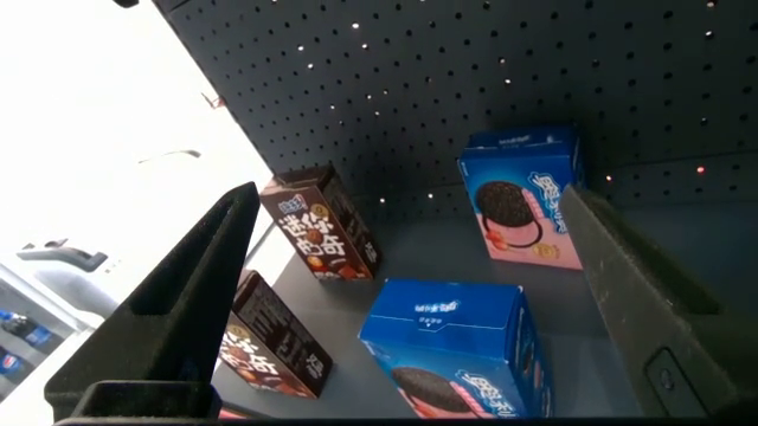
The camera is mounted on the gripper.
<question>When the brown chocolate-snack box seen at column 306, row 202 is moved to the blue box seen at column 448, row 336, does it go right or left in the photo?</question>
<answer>Right.</answer>
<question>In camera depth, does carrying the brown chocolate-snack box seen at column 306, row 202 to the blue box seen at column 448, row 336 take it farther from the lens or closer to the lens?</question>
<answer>Closer.</answer>
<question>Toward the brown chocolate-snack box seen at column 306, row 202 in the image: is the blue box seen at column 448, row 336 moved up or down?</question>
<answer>Up.</answer>
